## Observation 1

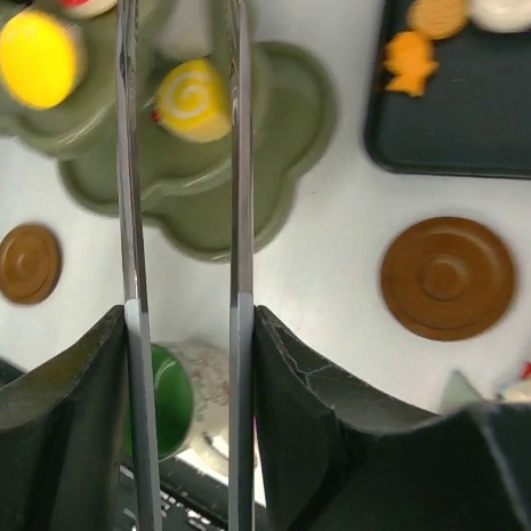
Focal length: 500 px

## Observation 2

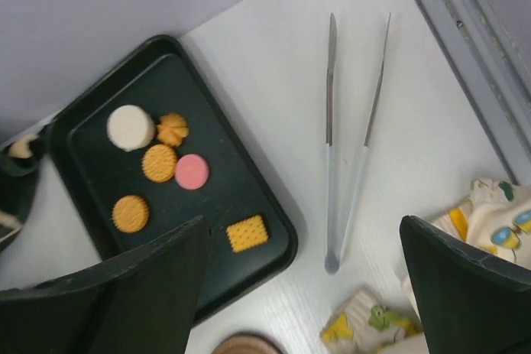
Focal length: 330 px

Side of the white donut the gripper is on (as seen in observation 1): left
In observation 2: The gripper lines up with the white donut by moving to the left.
